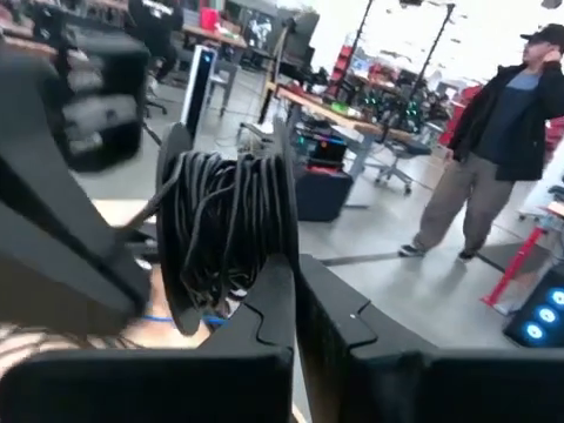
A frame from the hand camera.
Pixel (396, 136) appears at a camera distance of 3.20m.
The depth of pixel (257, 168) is 0.11m.
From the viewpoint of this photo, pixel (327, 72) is 3.60m away.
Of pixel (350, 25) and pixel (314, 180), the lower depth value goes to pixel (314, 180).
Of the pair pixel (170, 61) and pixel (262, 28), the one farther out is pixel (262, 28).
